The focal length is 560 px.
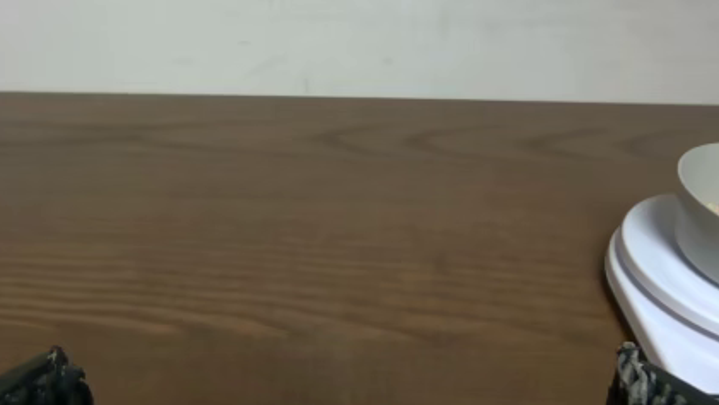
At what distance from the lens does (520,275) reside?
1.214 ft

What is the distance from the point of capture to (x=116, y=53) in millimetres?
590

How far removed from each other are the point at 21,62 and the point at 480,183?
1.670ft

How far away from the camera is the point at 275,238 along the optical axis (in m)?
0.40

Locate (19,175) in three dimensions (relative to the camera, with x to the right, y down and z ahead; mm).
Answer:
(-289, -23, 463)

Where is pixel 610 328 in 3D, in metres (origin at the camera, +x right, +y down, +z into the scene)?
(0.149, 0.075, 0.332)

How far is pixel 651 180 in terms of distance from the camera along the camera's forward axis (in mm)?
476

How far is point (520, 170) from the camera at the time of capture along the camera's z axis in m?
0.49

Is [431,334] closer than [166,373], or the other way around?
[166,373]

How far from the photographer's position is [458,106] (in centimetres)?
59.6

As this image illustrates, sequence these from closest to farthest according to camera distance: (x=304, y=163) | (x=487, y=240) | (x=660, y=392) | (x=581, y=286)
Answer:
(x=660, y=392) → (x=581, y=286) → (x=487, y=240) → (x=304, y=163)

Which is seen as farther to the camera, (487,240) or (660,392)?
(487,240)

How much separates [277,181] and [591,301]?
9.98 inches

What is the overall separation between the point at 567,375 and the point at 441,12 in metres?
0.39

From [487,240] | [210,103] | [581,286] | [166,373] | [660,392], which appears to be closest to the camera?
[660,392]

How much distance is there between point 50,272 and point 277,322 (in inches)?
6.29

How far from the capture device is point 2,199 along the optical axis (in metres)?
0.43

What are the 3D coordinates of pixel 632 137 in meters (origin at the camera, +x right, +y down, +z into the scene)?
(0.267, -0.064, 0.544)

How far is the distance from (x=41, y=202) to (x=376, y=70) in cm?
34.7

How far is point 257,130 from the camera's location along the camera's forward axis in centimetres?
54.0

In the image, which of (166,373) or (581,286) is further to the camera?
(581,286)

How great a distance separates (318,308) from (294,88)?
33.2cm

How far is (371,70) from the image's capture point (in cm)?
59.8
